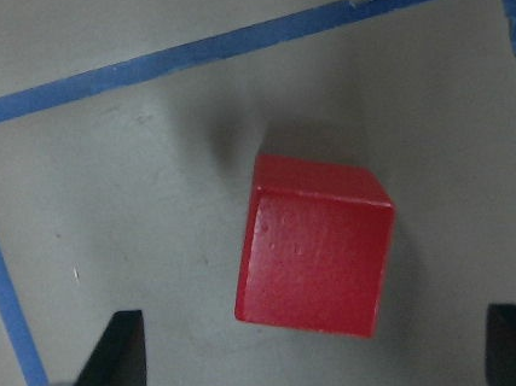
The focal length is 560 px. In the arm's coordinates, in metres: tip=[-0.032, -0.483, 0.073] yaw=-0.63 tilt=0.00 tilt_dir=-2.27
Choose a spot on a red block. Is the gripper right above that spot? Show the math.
Red block: at (319, 228)
Where the gripper would land: (305, 279)
Error right in the image ≈ 0.004 m
Error up in the image ≈ 0.018 m
Image right, in the arm's axes = (cos(yaw), sin(yaw)) = (cos(-0.63), sin(-0.63)) = (0.808, -0.589)
Image up, in the arm's axes = (-sin(yaw), cos(yaw)) = (0.589, 0.808)
Move = error right × image right + error up × image up = 0.004 × (0.808, -0.589) + 0.018 × (0.589, 0.808) = (0.014, 0.012) m
Goal = tip + move = (-0.032, -0.483) + (0.014, 0.012) = (-0.018, -0.471) m
Distance to move = √(0.014² + 0.012²) = 0.018 m
Lined up (within 0.02 m)? 0.018 < 0.02, so yes
